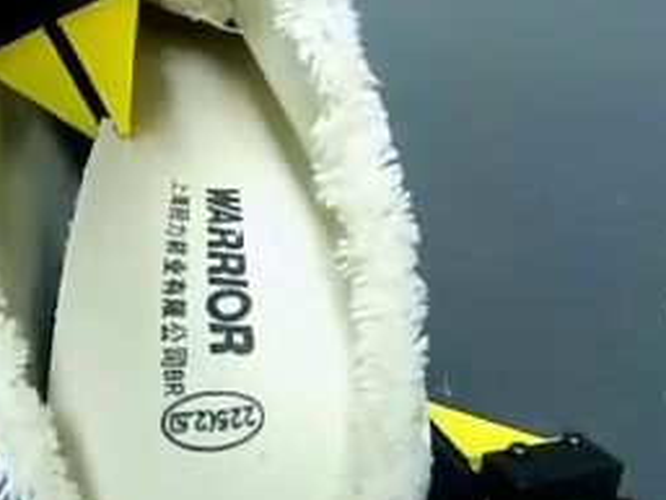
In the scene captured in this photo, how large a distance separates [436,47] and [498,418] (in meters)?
0.18

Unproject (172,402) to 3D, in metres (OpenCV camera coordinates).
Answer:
(-0.027, 0.027, 0.088)

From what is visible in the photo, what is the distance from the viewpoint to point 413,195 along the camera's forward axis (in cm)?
17.1

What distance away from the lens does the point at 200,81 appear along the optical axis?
0.433 feet

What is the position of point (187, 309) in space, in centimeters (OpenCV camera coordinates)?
(-2.7, 1.1, 9.9)

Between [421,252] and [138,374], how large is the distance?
0.297 feet

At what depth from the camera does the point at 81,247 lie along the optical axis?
0.331ft

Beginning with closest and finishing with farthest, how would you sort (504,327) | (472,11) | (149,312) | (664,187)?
(149,312) → (504,327) → (664,187) → (472,11)

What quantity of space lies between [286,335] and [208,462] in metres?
0.03

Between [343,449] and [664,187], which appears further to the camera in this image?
[664,187]

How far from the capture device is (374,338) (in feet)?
0.26

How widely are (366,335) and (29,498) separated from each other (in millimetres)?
55

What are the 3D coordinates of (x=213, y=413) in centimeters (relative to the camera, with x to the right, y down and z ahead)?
(-1.9, 2.8, 8.8)

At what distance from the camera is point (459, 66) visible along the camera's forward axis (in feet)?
0.75

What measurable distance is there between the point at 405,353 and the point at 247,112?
7.4 cm

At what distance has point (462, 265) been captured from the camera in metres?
0.15

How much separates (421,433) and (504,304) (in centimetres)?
7.8

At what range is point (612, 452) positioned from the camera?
0.376 feet

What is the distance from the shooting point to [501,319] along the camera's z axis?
14.0cm

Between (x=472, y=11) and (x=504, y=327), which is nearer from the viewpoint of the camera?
(x=504, y=327)

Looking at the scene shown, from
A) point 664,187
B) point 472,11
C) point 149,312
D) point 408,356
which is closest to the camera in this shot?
point 408,356

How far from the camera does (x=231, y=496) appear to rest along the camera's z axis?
8.0 centimetres
